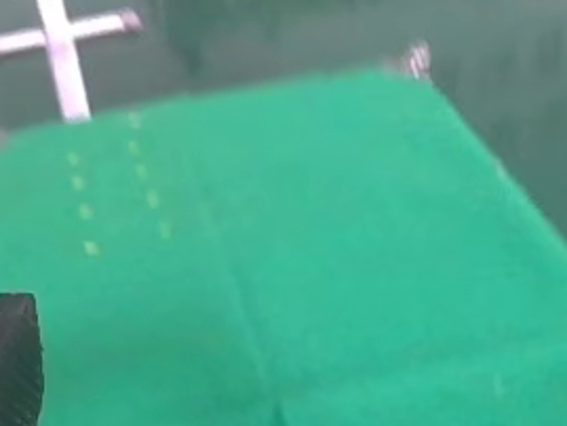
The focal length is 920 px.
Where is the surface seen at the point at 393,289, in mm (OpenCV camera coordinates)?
(107, 76, 901)

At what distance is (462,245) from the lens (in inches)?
36.95

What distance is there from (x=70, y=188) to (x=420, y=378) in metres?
0.53

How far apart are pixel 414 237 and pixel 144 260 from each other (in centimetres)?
28.8

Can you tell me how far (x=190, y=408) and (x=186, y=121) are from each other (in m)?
0.50

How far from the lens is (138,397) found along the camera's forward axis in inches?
32.41

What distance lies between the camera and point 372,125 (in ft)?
3.76

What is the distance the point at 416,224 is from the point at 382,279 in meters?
0.09

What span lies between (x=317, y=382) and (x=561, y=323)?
0.23 m

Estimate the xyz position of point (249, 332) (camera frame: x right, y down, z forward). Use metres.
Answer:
(-0.032, 0.115, 0.878)

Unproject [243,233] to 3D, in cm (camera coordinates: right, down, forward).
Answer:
(-4.4, 2.3, 100.5)

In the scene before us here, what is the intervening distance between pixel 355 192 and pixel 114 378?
1.146 feet

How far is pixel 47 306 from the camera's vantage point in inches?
37.22

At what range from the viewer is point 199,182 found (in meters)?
1.10

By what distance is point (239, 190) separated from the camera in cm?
107.0

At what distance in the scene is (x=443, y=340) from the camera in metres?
0.83

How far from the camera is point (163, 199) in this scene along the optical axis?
1.07 metres

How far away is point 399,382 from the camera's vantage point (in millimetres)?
800
